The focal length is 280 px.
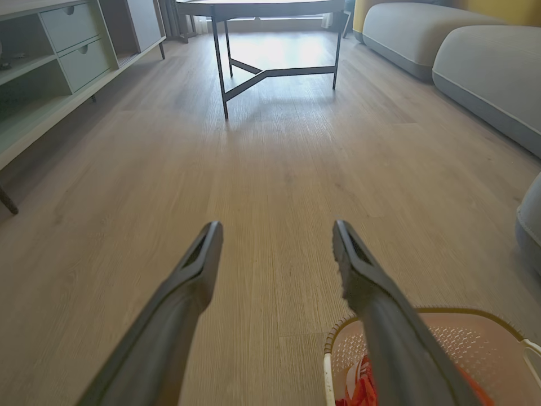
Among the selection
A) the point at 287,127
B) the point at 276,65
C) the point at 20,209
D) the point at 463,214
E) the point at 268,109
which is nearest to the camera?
the point at 463,214

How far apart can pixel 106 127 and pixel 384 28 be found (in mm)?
1957

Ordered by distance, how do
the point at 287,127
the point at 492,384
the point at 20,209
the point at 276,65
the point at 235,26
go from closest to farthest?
the point at 492,384 → the point at 20,209 → the point at 287,127 → the point at 276,65 → the point at 235,26

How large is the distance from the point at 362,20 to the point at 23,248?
2841 millimetres

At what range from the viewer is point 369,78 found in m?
1.709

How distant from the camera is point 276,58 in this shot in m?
2.093

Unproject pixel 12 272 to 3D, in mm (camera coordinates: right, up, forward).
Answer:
(-654, -176, 717)

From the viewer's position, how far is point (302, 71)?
1.470 meters

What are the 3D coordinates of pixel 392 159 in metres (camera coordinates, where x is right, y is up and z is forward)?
(0.451, 0.160, 0.998)

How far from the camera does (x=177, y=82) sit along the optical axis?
5.831 ft

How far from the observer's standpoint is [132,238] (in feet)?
2.568

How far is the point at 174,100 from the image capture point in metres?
1.546

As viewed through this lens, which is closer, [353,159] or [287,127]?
[353,159]

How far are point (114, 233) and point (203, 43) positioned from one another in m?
2.496

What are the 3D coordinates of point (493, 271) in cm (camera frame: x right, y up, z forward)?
(52.8, -16.3, 62.0)

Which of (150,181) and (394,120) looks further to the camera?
(394,120)

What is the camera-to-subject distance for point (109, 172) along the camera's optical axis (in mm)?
1037

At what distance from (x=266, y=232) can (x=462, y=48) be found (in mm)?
1305

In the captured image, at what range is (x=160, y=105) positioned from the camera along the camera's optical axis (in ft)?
4.928

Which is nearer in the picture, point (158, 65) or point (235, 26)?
point (158, 65)

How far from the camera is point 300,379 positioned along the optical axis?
0.487 meters

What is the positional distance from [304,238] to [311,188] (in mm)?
220

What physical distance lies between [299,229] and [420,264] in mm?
312
